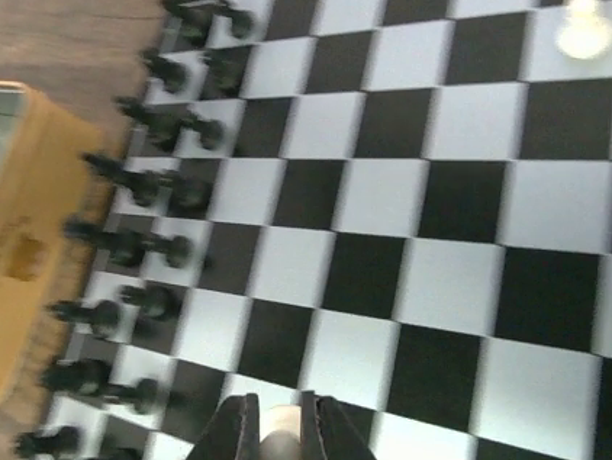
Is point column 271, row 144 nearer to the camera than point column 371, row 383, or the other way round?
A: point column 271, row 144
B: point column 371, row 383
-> B
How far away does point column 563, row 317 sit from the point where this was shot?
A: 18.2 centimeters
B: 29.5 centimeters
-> A
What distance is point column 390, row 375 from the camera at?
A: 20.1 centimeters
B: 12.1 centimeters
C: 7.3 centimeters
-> A
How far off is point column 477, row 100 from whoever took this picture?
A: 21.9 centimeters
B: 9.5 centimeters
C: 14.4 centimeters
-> A
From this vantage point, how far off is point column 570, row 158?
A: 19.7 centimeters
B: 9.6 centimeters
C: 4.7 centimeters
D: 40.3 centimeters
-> A
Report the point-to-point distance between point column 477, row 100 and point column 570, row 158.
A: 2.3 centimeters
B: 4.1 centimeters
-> B
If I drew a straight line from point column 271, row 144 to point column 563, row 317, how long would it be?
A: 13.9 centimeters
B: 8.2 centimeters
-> A
